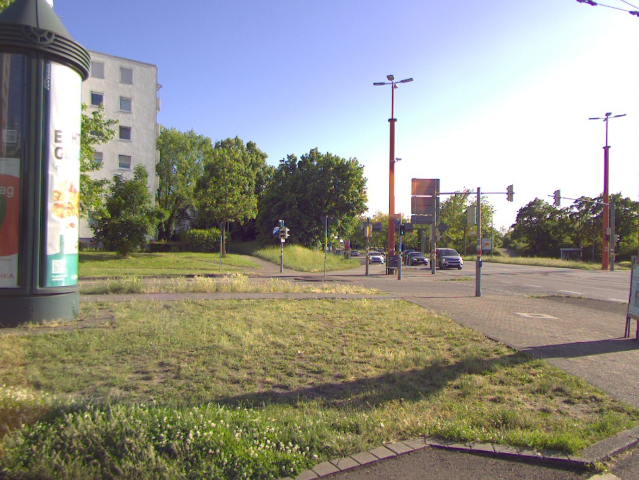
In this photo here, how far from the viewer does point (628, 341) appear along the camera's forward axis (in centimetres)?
760

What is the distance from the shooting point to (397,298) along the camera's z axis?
11.3 meters

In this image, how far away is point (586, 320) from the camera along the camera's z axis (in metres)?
9.38

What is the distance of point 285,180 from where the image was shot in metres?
54.8

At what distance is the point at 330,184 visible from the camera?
175ft

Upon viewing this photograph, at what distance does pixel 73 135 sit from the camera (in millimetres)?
7370

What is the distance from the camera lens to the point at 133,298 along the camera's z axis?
30.5 feet

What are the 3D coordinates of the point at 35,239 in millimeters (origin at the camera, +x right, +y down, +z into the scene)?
(-4340, -13, 6729)

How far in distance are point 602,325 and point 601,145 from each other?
37.9m

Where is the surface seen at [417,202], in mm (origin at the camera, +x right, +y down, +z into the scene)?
(6902, -2563, 32858)

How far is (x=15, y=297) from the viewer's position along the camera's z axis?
6.59m

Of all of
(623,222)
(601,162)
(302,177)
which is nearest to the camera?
(601,162)

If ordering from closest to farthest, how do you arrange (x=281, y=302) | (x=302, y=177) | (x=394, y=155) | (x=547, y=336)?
1. (x=547, y=336)
2. (x=281, y=302)
3. (x=394, y=155)
4. (x=302, y=177)

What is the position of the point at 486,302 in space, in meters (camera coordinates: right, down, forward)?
(4.14, 1.50, 11.58)

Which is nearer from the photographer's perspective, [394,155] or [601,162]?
[394,155]

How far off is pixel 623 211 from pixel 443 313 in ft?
269

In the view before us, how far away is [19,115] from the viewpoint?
6.62 m

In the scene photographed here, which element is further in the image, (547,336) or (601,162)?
(601,162)

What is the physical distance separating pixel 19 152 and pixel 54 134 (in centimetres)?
60

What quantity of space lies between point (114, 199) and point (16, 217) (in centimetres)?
2682

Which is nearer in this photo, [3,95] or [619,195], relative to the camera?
[3,95]

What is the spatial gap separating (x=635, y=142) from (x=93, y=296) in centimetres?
1068

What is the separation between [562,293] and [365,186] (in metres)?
44.1
